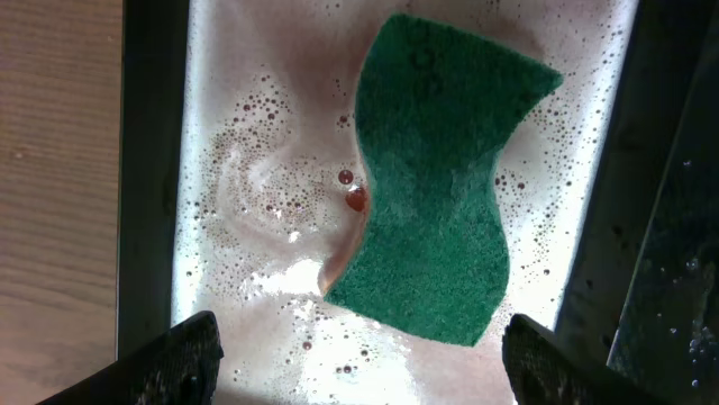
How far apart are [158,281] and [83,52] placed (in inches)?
4.15

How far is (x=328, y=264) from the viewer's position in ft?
0.53

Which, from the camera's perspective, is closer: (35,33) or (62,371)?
(35,33)

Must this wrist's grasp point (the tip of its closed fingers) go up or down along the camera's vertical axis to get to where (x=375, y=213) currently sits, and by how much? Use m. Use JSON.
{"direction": "up", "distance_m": 0.030}

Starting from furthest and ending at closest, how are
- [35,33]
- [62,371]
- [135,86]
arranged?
[62,371] → [35,33] → [135,86]

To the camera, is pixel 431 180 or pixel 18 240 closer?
pixel 431 180

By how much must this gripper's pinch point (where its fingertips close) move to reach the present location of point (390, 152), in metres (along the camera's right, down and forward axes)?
(0.011, -0.053, 0.040)

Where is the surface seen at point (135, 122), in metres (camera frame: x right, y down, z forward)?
(-0.079, -0.028, 0.125)

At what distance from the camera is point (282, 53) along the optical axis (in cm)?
14.7

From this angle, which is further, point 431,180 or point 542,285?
point 542,285

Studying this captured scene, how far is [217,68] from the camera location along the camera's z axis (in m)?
0.15

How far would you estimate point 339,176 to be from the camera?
0.15 m

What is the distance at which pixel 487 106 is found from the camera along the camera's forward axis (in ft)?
0.42

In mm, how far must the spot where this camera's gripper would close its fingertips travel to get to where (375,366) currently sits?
88

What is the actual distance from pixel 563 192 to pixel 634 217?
1.06 inches

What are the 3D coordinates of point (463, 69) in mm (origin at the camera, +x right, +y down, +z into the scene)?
(34, -46, 124)

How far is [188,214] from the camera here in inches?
6.29

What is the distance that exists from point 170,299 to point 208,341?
90mm

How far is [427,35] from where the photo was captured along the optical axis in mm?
123

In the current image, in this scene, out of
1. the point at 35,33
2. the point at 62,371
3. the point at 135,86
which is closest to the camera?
the point at 135,86

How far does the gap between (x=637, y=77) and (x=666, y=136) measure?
2.7cm

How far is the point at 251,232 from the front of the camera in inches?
6.36

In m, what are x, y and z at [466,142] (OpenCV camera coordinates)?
(0.037, -0.022, 0.130)

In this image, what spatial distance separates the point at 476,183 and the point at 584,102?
5.8 centimetres

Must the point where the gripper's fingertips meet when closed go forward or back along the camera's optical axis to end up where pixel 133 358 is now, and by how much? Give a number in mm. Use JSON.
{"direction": "back", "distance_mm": 28}

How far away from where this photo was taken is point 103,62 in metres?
0.16

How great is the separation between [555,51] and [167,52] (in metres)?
0.15
